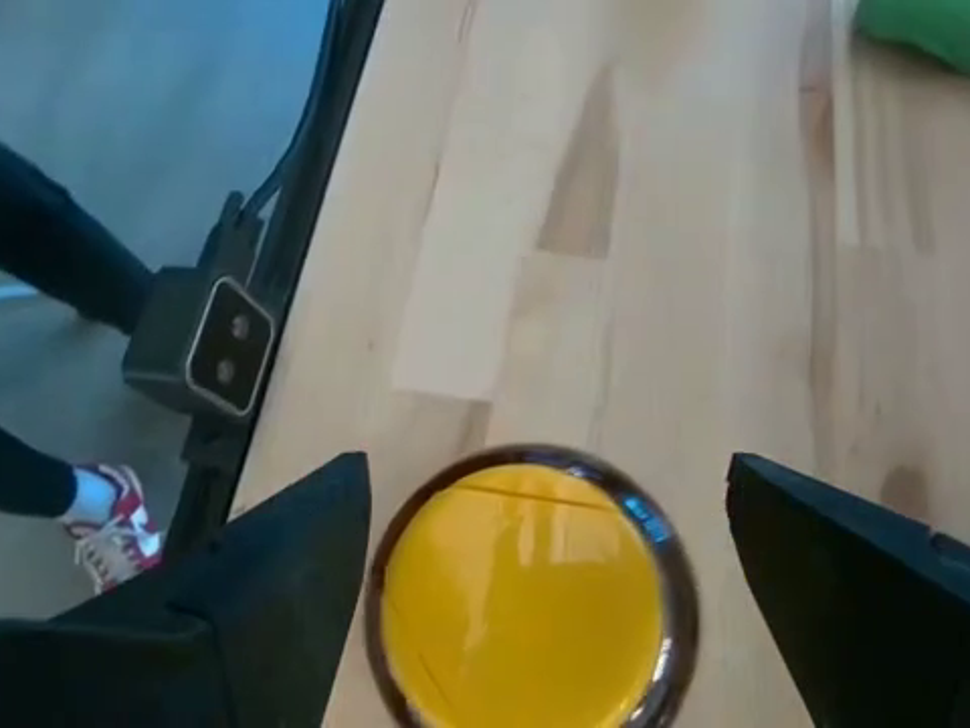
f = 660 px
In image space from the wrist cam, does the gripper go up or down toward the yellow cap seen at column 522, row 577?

down

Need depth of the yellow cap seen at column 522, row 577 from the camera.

approximately 10.8 cm

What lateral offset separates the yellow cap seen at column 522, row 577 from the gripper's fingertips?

0.7 cm left

